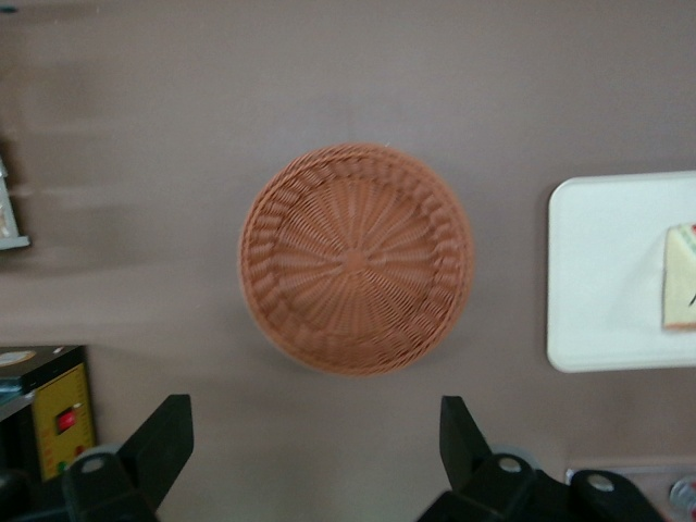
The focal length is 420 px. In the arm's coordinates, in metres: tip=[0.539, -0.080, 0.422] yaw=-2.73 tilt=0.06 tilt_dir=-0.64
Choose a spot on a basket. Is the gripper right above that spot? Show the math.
Basket: pixel (356, 249)
Where the gripper would land: (349, 271)
Gap right in the picture ~ 0.009 m
Gap up in the picture ~ 0.030 m
Picture right, in the arm's axes = (cos(yaw), sin(yaw)) = (cos(-2.73), sin(-2.73)) = (-0.916, -0.400)
Picture up, in the arm's axes = (-sin(yaw), cos(yaw)) = (0.400, -0.916)
Move = gap right * picture right + gap up * picture up = 0.009 * (-0.916, -0.400) + 0.030 * (0.400, -0.916) = (0.004, -0.031) m
Goal = tip + move = (0.539, -0.080) + (0.004, -0.031) = (0.543, -0.111) m
Length of the move = sqrt(0.004**2 + (-0.031)**2) = 0.031 m
Lined up (within 0.02 m)? 0.031 >= 0.02, so no
